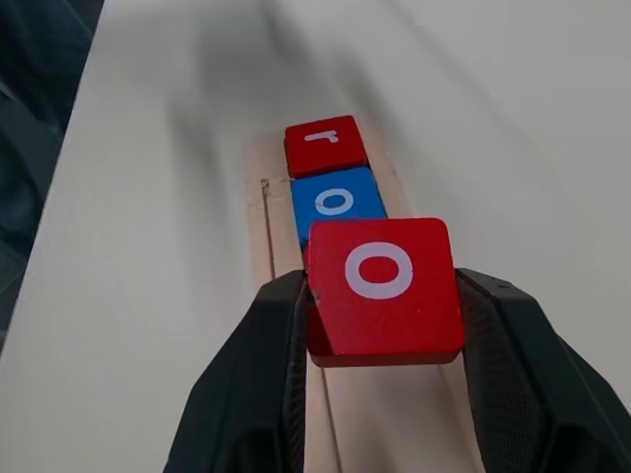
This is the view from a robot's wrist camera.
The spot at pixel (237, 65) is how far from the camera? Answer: 266mm from the camera.
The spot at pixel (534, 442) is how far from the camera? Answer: 60mm from the camera.
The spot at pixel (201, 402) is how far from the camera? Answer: 63mm from the camera.
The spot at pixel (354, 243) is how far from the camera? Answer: 102mm from the camera.
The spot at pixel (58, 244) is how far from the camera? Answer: 195mm from the camera.
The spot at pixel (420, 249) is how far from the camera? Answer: 99mm from the camera.
